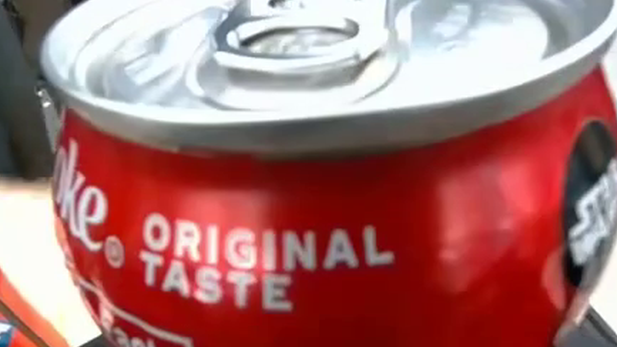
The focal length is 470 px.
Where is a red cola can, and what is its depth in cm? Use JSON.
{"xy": [339, 183], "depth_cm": 4.8}
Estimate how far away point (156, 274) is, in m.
0.055
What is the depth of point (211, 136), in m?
0.046
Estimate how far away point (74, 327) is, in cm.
40.5
